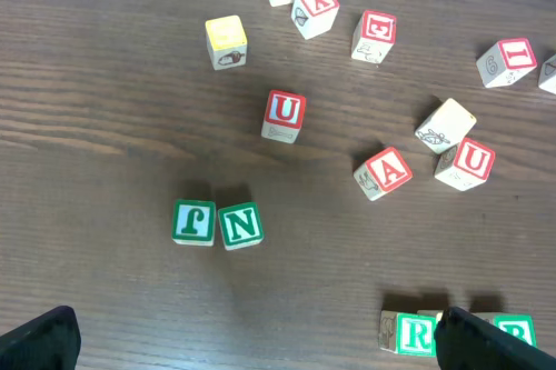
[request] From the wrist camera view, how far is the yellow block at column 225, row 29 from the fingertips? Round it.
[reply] 28 centimetres
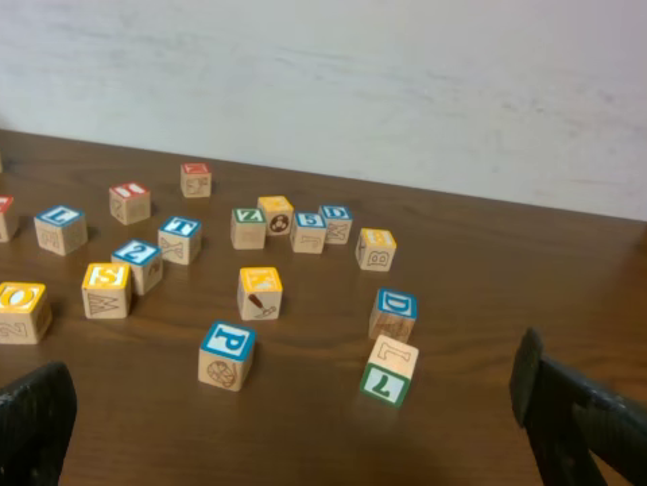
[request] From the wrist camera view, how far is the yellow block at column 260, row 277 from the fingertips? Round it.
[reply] 25 centimetres
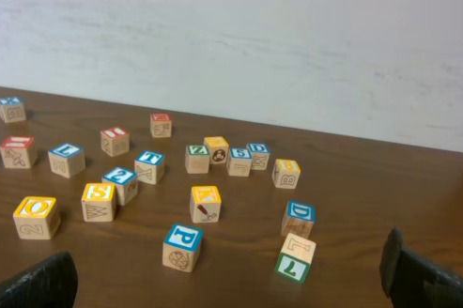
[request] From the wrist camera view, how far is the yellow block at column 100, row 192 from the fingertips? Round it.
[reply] 26 centimetres
